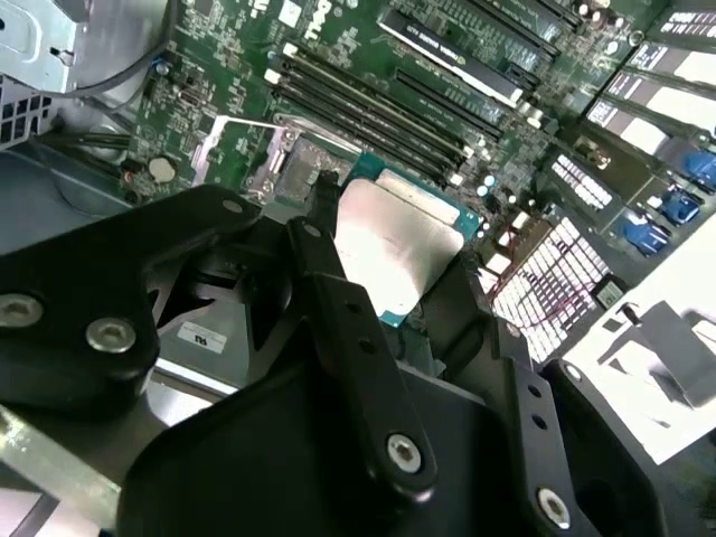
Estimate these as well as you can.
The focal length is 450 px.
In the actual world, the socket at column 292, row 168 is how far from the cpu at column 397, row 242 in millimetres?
The distance is about 217 millimeters.
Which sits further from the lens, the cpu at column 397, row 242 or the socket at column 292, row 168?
The socket lies farther out.
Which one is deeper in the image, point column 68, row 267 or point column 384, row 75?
Point column 384, row 75 is deeper.
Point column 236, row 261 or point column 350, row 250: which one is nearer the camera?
point column 236, row 261
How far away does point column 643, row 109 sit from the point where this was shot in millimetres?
About 260 millimeters.
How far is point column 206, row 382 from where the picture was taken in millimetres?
259 millimeters from the camera.
